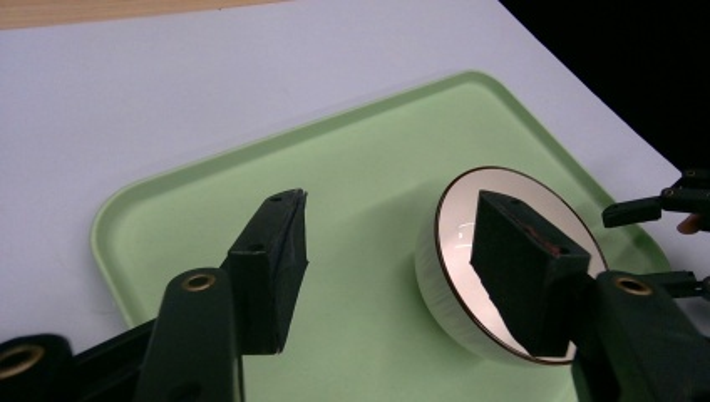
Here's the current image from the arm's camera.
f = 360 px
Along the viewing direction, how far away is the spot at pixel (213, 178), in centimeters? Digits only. 27
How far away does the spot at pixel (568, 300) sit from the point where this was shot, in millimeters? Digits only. 75
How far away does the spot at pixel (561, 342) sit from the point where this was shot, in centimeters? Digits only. 8
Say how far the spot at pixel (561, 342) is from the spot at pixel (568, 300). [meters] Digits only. 0.01
